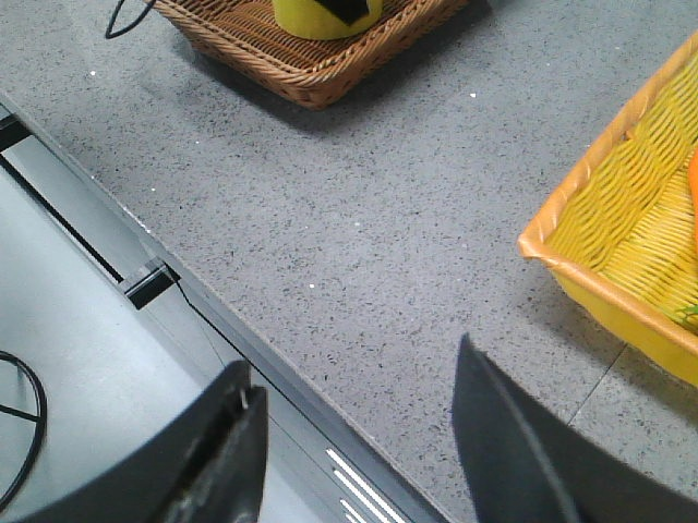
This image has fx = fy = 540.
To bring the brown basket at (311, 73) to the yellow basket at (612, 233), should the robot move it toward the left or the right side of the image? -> Right.
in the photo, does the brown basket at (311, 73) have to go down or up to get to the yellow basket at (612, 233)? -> Down.
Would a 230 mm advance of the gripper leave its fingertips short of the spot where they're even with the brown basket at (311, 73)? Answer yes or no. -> Yes.
